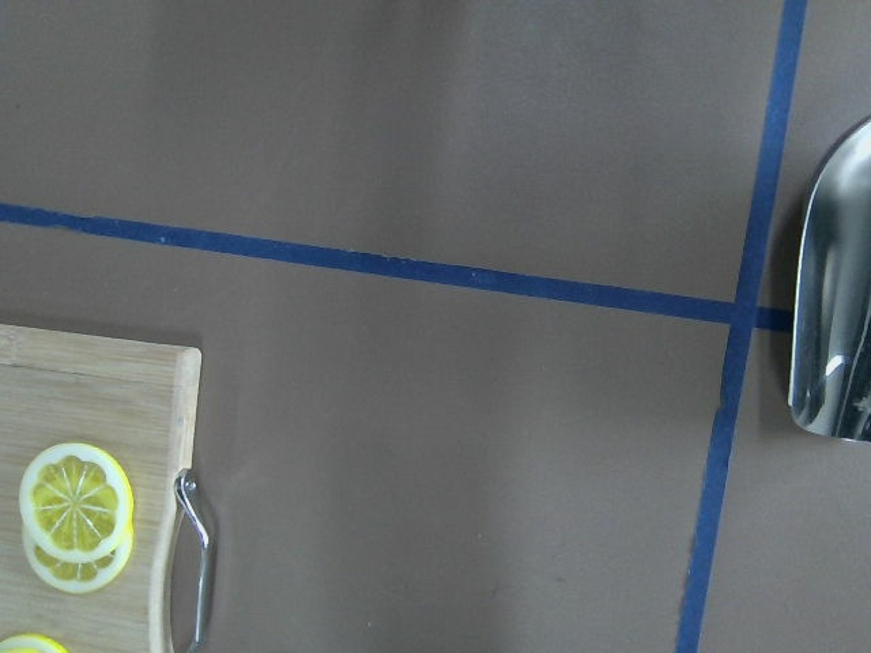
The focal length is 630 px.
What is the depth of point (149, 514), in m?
0.304
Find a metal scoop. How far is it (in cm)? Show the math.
Position in the image: (832, 299)
Edge pixels: (829, 150), (829, 436)
Apparent size = 436 - 150 = 286 px
Real size ≈ 12.3 cm
Depth = focal length · real size / apparent size = 630 · 12.3 / 286 = 27.1 cm
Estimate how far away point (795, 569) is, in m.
0.286
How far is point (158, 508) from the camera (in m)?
0.305
